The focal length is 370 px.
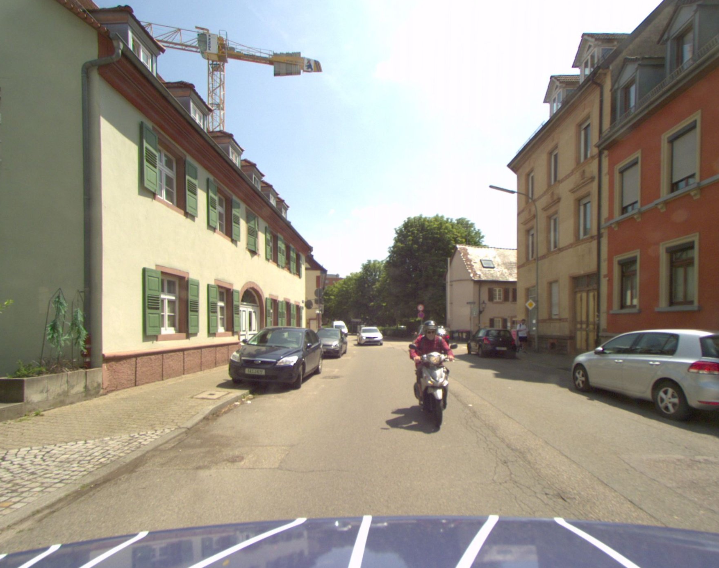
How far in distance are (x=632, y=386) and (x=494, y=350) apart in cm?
1091

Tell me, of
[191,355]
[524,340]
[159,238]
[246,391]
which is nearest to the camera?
[246,391]

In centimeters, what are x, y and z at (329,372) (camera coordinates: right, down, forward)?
(-105, 318, 1311)

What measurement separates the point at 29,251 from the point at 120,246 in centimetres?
149

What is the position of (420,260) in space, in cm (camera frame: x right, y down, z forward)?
(684, -241, 4225)

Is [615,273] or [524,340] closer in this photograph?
[615,273]

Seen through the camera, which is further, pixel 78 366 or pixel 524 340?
pixel 524 340

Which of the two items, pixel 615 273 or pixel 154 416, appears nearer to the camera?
pixel 154 416

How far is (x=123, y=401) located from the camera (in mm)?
7420

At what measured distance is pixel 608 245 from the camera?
1423cm

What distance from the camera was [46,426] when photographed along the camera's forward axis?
568 centimetres

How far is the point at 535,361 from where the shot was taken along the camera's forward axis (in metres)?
16.1

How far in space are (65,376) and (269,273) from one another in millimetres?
11852

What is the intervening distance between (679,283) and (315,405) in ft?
37.5

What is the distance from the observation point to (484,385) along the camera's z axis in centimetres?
967

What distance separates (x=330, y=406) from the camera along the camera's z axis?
7.52 m

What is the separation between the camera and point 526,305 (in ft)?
63.2

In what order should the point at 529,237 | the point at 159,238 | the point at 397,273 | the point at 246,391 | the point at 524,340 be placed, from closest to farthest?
the point at 246,391
the point at 159,238
the point at 524,340
the point at 529,237
the point at 397,273

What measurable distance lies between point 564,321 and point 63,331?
18.3 m

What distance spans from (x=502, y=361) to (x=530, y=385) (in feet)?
23.4

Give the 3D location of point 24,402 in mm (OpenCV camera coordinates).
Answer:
(-5163, 1838, 5699)

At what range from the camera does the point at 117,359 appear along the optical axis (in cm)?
781

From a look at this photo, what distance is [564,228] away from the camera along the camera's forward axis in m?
17.5
